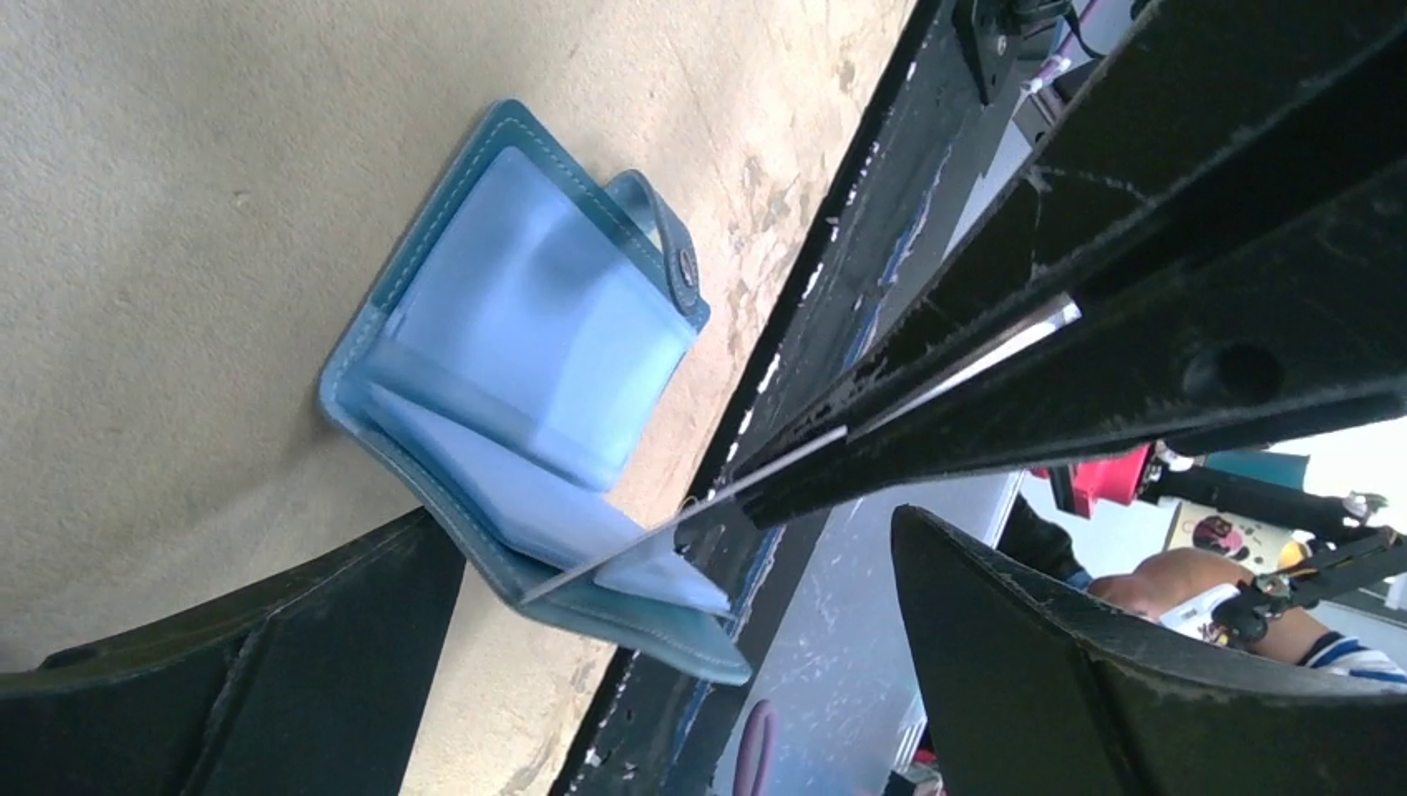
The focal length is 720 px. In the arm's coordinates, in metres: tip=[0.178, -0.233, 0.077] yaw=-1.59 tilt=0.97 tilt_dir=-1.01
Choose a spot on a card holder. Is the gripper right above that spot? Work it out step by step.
Card holder: pixel (530, 319)
Spot straight below the gripper: (510, 447)
Error right in the image ≈ 0.016 m
Error up in the image ≈ 0.028 m
Image right, in the arm's axes = (cos(yaw), sin(yaw)) = (cos(-1.59), sin(-1.59)) = (-0.019, -1.000)
Image up, in the arm's axes = (-sin(yaw), cos(yaw)) = (1.000, -0.019)
Move = error right × image right + error up × image up = 0.016 × (-0.019, -1.000) + 0.028 × (1.000, -0.019) = (0.028, -0.017) m
Goal = tip + move = (0.178, -0.233) + (0.028, -0.017) = (0.206, -0.250) m
Distance to move = √(0.028² + (-0.017)²) = 0.033 m
Lined up (within 0.02 m)? 0.033 ≥ 0.02, so no
